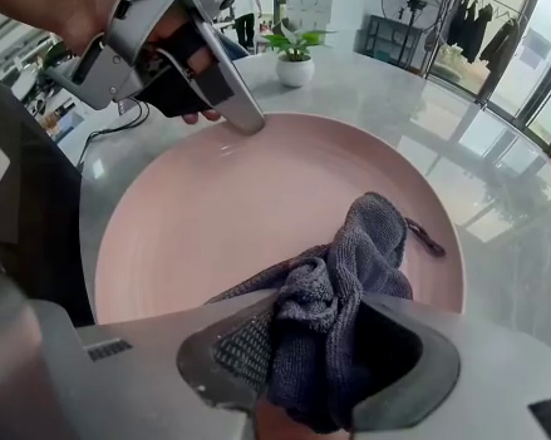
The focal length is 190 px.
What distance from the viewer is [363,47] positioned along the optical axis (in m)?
1.896

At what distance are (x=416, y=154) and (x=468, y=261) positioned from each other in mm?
141

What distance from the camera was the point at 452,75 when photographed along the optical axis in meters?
1.569

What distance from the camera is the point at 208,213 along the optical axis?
15.2 cm

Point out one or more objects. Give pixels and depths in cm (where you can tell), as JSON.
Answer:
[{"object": "plate", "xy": [196, 221], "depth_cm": 15.0}, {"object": "cloth", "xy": [323, 296]}]

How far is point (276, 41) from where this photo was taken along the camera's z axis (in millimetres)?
204

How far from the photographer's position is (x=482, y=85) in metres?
1.288

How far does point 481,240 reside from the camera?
124mm

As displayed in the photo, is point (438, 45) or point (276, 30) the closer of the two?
point (438, 45)

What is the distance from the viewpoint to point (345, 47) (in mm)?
1929

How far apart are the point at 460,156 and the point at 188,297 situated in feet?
1.142

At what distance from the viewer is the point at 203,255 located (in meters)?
0.137

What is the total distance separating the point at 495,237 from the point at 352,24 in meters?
3.130

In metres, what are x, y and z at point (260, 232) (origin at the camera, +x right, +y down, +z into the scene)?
(-0.011, 0.009, 0.137)

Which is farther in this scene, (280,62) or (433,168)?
(280,62)

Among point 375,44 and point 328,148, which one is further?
point 375,44

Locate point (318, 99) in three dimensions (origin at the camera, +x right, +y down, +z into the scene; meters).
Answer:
(0.058, -0.184, 0.251)
